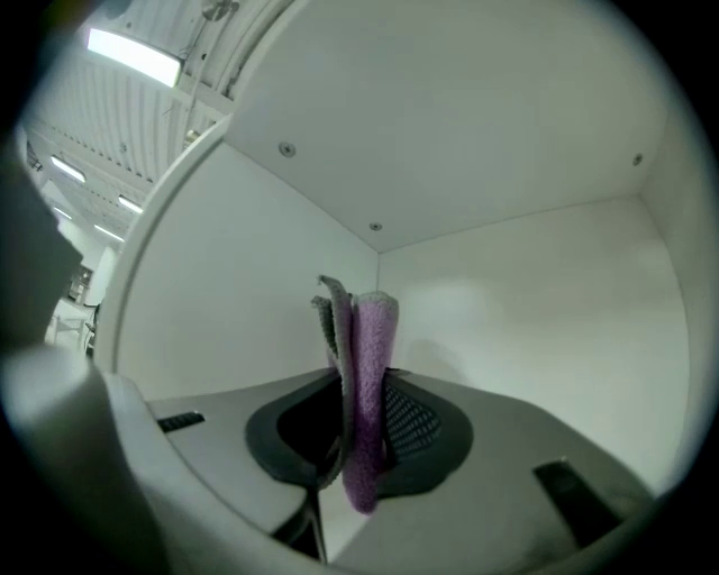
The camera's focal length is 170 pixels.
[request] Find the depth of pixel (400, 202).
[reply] About 0.174m from the camera.
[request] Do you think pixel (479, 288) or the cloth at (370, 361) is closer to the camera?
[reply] The cloth at (370, 361) is closer.
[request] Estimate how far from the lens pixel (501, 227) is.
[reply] Approximately 0.156m.
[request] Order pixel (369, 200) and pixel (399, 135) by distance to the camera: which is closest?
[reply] Pixel (399, 135) is closer to the camera.
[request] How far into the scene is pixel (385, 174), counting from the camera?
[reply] Pixel (385, 174) sits about 0.144m away.
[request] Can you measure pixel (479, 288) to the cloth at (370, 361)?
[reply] roughly 0.145m
